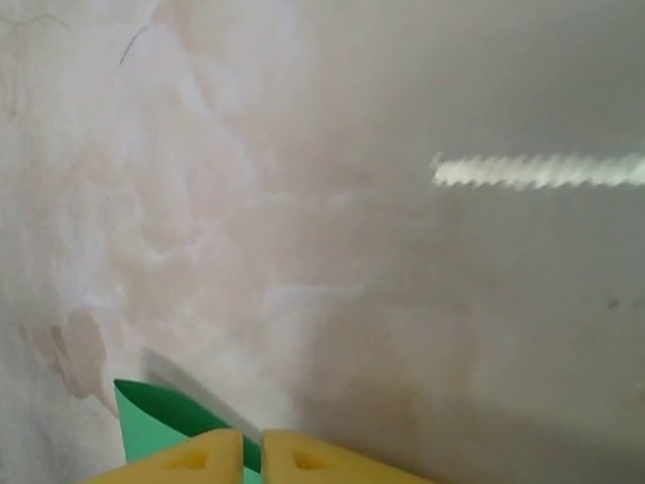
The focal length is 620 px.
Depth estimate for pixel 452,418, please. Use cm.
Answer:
7.7
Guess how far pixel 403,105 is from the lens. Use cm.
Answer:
7.5
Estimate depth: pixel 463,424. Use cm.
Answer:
7.6
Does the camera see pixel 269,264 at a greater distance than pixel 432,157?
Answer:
Yes
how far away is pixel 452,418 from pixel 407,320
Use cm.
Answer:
1.3
